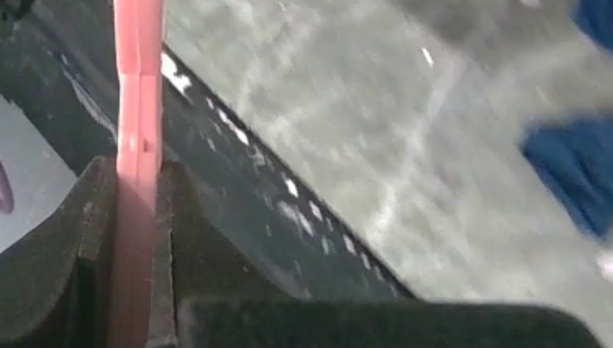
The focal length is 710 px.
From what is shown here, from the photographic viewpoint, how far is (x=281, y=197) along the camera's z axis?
14.53 inches

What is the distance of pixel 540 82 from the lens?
0.289m

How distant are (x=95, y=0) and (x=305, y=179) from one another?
16.6 centimetres

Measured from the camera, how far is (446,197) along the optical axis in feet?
1.060

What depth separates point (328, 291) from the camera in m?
0.370

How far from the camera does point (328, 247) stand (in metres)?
0.362

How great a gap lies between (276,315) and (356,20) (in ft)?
0.969

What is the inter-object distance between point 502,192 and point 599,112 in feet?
0.162

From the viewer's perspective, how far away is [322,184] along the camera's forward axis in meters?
0.355

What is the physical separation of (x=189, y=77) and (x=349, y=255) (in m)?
0.124

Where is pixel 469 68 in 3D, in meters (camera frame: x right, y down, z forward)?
(0.064, -0.043, 0.301)

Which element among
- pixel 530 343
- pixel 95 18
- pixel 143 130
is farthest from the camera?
pixel 95 18

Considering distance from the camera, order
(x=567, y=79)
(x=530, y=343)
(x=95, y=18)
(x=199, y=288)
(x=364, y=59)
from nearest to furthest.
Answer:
1. (x=530, y=343)
2. (x=199, y=288)
3. (x=567, y=79)
4. (x=364, y=59)
5. (x=95, y=18)

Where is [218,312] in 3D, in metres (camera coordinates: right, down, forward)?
(-0.004, 0.007, 0.036)

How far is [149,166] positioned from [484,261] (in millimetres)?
222

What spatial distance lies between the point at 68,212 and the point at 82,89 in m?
0.336

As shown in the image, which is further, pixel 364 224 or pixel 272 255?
pixel 272 255

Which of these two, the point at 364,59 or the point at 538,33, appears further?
the point at 364,59

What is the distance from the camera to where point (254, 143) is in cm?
36.9

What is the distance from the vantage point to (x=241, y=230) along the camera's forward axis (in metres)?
0.390

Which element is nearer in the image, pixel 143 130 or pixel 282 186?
pixel 143 130

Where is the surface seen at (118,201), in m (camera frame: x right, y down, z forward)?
(-0.031, 0.005, 0.115)

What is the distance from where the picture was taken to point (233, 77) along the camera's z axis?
365 mm
